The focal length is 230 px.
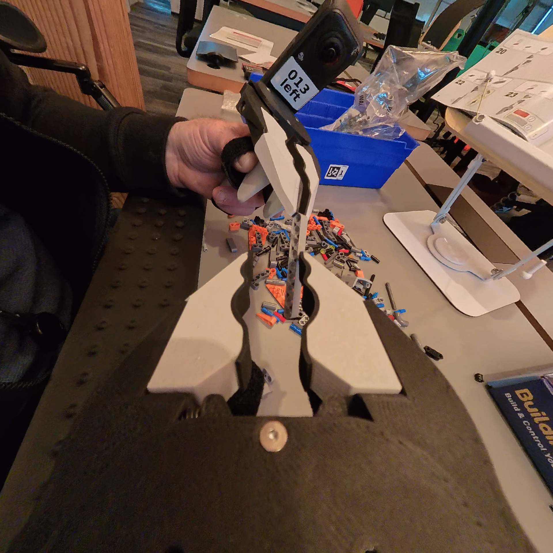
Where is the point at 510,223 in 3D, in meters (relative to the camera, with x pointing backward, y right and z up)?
(-1.962, 1.976, 0.444)

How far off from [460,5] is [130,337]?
3.708 meters

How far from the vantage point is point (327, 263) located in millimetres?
335

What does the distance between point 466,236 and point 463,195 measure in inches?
7.62

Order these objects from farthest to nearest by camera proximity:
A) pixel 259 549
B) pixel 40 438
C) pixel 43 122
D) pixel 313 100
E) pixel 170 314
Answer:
pixel 313 100
pixel 43 122
pixel 40 438
pixel 170 314
pixel 259 549

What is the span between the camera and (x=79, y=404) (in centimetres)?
16.8

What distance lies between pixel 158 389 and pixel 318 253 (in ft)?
0.997

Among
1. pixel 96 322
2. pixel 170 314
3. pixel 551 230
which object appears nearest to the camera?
pixel 170 314

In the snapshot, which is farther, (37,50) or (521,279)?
(521,279)

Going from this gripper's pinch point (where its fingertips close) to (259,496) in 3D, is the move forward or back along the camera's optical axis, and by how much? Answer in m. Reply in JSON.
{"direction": "back", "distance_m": 0.111}

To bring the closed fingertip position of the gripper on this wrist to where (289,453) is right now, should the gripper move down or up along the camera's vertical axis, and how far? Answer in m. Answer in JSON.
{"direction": "down", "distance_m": 0.051}

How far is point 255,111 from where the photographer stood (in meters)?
0.173

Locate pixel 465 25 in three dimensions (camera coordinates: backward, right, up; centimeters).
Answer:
(-229.8, 187.6, 248.9)

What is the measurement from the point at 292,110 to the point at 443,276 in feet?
1.099

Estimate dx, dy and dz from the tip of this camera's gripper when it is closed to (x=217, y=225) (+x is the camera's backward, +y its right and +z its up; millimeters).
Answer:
(-180, -86, 58)

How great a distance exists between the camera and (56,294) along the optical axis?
23.1cm

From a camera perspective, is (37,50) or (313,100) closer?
(37,50)

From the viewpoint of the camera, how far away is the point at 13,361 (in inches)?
7.16

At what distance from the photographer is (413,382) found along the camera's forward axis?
0.064 m

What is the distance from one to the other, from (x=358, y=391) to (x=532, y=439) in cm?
32.2

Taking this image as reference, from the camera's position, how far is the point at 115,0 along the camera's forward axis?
18.62 inches

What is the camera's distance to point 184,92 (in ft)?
1.855

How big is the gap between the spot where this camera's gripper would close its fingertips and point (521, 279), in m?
0.535

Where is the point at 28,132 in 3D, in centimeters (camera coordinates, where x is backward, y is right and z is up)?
(-16.8, -18.0, 10.4)

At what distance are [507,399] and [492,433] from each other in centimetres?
4.0

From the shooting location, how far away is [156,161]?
10.25 inches

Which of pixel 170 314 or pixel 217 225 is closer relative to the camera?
pixel 170 314
